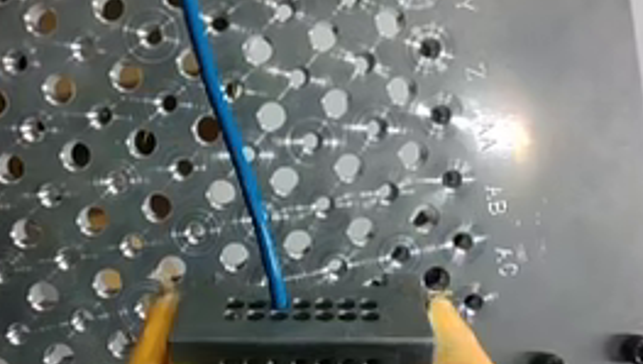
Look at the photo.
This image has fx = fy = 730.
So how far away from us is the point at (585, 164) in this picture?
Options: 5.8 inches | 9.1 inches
9.1 inches
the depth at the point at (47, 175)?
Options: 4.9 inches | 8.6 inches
8.6 inches
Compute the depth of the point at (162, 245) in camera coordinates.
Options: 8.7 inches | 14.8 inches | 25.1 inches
8.7 inches
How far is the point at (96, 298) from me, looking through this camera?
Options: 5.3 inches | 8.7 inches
8.7 inches
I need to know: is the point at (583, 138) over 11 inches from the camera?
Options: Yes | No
No
